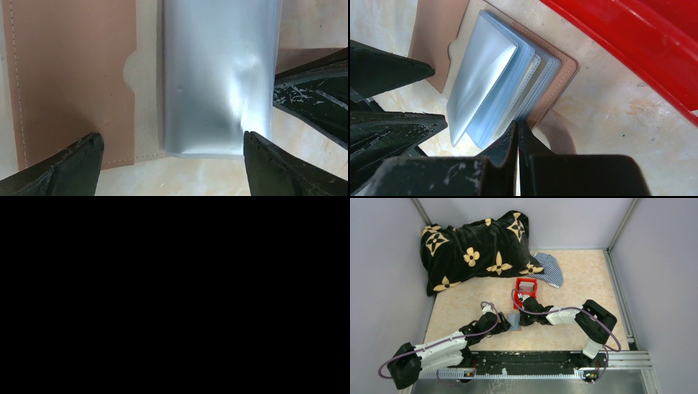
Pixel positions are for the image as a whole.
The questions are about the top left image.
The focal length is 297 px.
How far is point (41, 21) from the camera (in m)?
0.132
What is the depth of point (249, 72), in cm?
16.3
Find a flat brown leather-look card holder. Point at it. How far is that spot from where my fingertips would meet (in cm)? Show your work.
Where the fingertips would meet: at (170, 138), depth ≈ 14.9 cm
Flat brown leather-look card holder: at (75, 52), depth ≈ 14.2 cm
Ahead = object depth - fingertip depth = 14.2 - 14.9 = -0.7 cm
Right of the fingertips ≈ -4.6 cm
Down from the fingertips ≈ -4.2 cm
Total distance = sqrt(ahead^2 + right^2 + down^2) = sqrt((-0.7)^2 + (-4.6)^2 + (-4.2)^2) = 6.3 cm
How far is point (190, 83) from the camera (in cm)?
16.0
